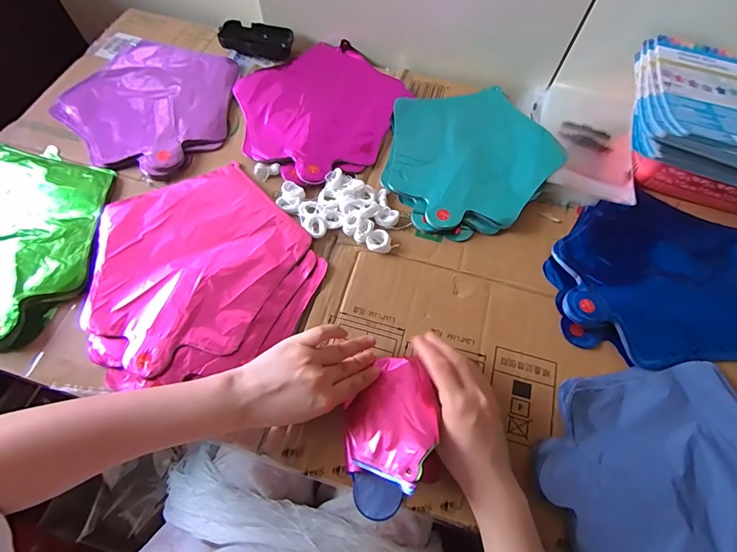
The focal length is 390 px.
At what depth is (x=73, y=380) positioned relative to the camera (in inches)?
15.21

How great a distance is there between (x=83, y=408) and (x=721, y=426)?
57.7 cm

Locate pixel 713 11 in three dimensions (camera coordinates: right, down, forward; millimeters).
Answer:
(466, -357, 522)

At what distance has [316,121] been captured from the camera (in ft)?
1.75

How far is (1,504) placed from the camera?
26.9 cm

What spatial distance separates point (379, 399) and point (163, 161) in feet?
1.31

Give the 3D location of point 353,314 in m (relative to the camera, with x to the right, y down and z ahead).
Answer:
(-0.017, 0.043, 0.428)

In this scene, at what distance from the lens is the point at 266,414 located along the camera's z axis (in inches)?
13.10

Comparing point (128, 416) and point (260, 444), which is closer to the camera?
point (128, 416)

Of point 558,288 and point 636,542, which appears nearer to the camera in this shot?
point 636,542

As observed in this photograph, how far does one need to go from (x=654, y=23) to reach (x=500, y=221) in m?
0.39

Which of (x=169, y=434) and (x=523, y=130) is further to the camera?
(x=523, y=130)

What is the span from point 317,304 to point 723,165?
455 mm

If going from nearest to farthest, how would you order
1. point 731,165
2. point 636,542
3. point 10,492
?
1. point 10,492
2. point 636,542
3. point 731,165

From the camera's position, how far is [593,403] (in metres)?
0.38

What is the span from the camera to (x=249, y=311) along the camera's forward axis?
16.22 inches

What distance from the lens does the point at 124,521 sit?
0.77 m

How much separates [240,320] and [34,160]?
359 millimetres

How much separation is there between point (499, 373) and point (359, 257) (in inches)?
7.89

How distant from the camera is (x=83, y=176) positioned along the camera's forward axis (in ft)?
1.59

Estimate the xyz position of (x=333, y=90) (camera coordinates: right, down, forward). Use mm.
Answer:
(-51, -275, 572)

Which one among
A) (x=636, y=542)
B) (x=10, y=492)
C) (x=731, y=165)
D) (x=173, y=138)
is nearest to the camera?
(x=10, y=492)

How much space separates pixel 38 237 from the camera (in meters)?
0.45
